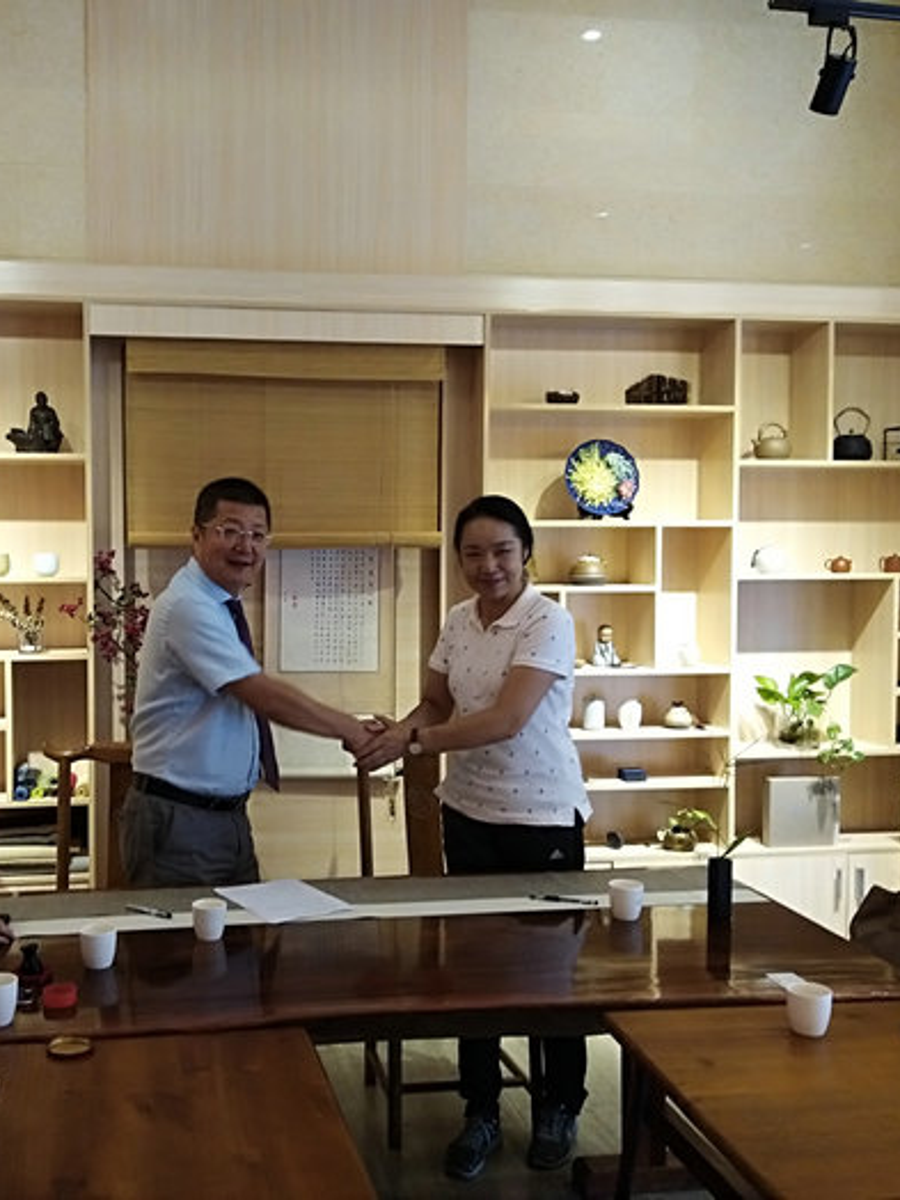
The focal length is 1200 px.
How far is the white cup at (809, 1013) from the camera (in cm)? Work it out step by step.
Endpoints: (808, 981), (808, 1039)
Real size ~ 9.9 cm
Size in pixels = 1039 - 981 = 58 px
Depth = focal length * real size / size in pixels = 1200 * 9.9 / 58 = 204.8 cm
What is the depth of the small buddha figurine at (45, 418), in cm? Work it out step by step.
Endpoints: (37, 391), (58, 452)
Real size ~ 21.0 cm
Size in pixels = sqrt((58 - 37)**2 + (452 - 391)**2) = 65 px
Depth = focal length * real size / size in pixels = 1200 * 21.0 / 65 = 387.7 cm
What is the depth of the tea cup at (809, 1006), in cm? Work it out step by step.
Endpoints: (808, 981), (808, 1039)
Real size ~ 9.9 cm
Size in pixels = 1039 - 981 = 58 px
Depth = focal length * real size / size in pixels = 1200 * 9.9 / 58 = 204.8 cm
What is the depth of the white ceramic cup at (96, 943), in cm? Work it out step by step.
Endpoints: (100, 920), (100, 971)
Real size ~ 9.8 cm
Size in pixels = 971 - 920 = 51 px
Depth = focal length * real size / size in pixels = 1200 * 9.8 / 51 = 230.6 cm
